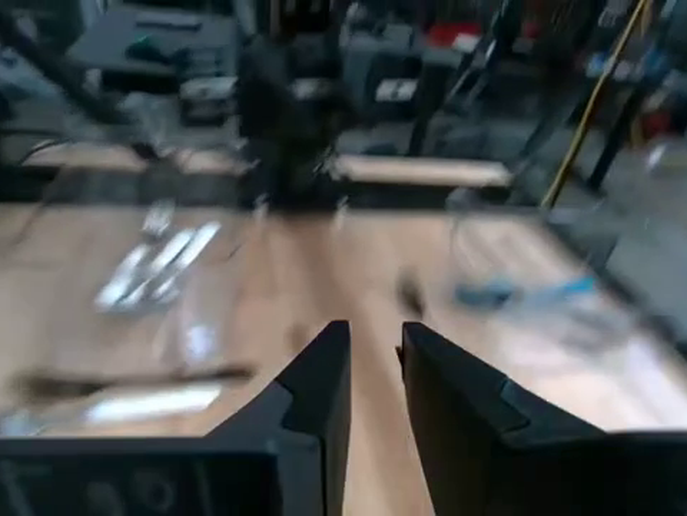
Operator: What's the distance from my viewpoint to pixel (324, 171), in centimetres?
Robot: 66.2
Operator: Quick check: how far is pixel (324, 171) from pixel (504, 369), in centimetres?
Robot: 36.6
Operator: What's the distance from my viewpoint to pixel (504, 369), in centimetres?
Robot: 44.1
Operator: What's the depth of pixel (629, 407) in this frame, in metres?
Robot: 0.424
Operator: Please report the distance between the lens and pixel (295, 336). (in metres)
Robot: 0.434
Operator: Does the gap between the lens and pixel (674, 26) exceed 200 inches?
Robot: No
